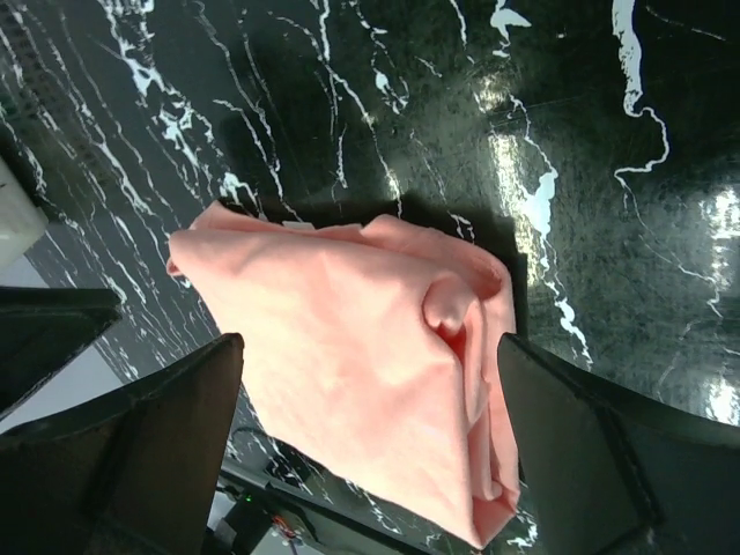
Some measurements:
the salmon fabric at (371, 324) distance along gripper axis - 47 millimeters.
